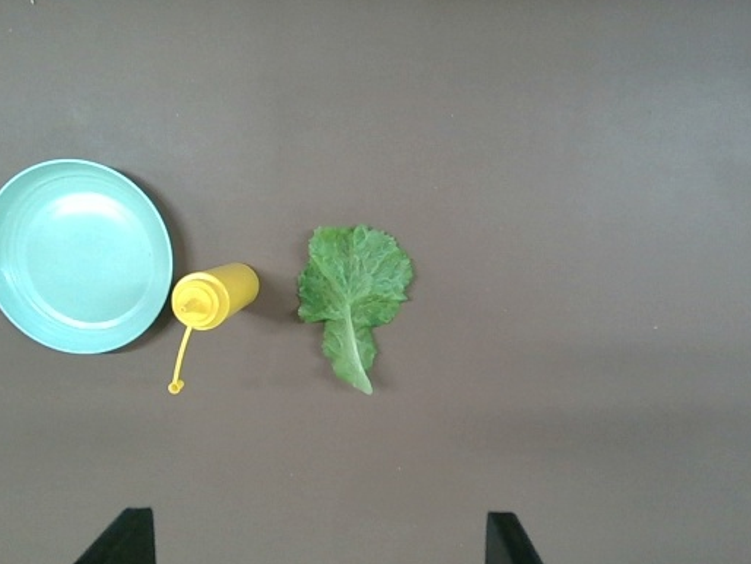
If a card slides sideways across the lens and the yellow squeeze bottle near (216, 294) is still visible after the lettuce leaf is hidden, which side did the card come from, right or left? Right.
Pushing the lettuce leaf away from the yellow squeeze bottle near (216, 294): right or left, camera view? Right.
